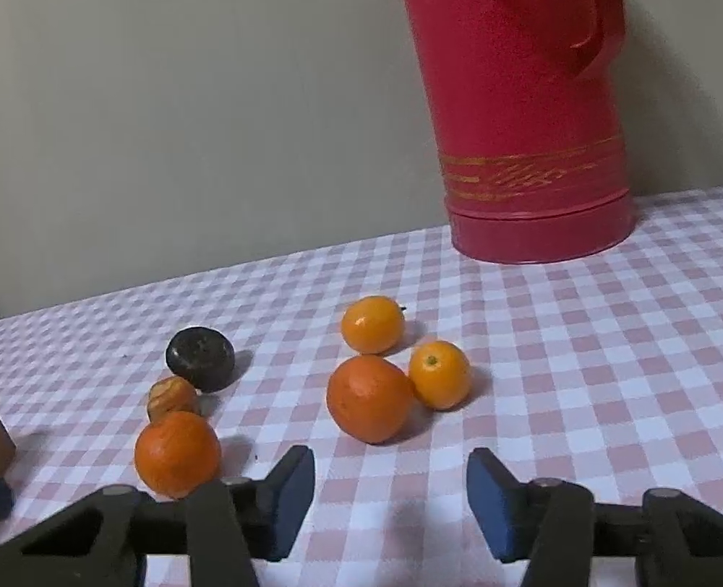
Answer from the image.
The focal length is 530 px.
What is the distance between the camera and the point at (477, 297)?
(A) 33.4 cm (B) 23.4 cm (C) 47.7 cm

A

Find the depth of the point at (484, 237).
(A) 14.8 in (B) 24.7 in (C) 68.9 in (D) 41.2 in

A

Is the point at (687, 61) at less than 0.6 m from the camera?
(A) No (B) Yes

B

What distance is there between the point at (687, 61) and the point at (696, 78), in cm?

1.8 cm

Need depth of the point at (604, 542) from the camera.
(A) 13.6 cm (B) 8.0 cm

B

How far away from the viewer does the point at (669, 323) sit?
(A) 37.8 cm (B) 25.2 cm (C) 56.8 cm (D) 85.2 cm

B

